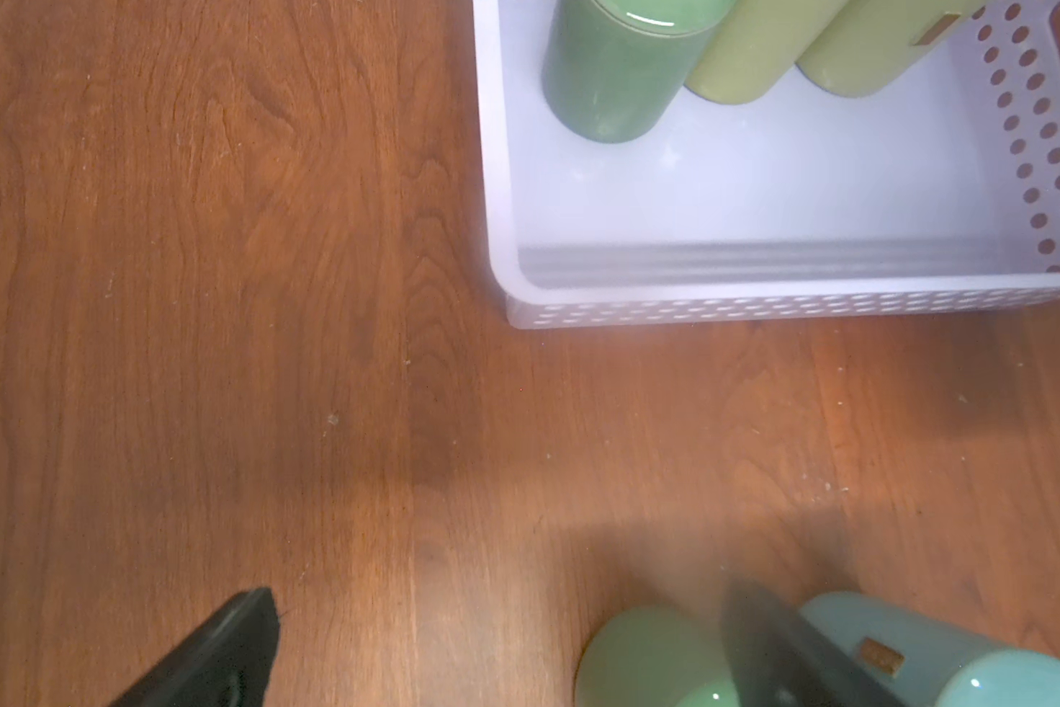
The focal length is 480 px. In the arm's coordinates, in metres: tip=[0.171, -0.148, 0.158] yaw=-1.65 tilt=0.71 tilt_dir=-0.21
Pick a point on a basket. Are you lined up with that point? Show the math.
Basket: pixel (963, 191)
Spot straight below the gripper: (473, 506)
Offset right in the image ≈ 0.305 m
Offset up in the image ≈ 0.171 m
Image right, in the arm's axes = (cos(yaw), sin(yaw)) = (cos(-1.65), sin(-1.65)) = (-0.079, -0.997)
Image up, in the arm's axes = (-sin(yaw), cos(yaw)) = (0.997, -0.079)
Move = offset right · image right + offset up · image up = 0.305 · (-0.079, -0.997) + 0.171 · (0.997, -0.079) = (0.146, -0.318) m
Target = tip + move = (0.171, -0.148) + (0.146, -0.318) = (0.317, -0.466) m
Distance to move = √(0.146² + (-0.318)²) = 0.350 m
Lined up (within 0.02 m)? 0.350 ≥ 0.02, so no
